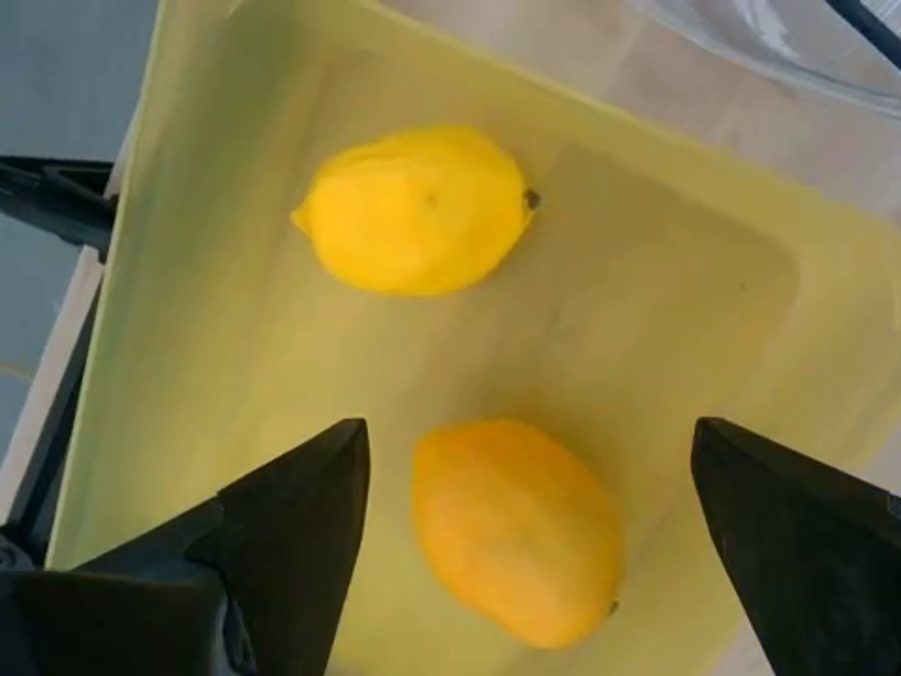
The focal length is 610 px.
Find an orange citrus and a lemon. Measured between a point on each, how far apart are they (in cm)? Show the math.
Orange citrus: at (515, 532), depth ≈ 17.1 cm
Lemon: at (413, 209), depth ≈ 15.9 cm
Gap in the image plane ≈ 9.2 cm
Depth gap = 17.1 − 15.9 = 1.2 cm
Distance = √(gap in the image plane² + depth gap²) = √(9.2² + 1.2²) = 9.3 cm
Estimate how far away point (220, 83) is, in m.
0.165
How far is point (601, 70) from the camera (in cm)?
18.2
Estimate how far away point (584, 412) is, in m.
0.209
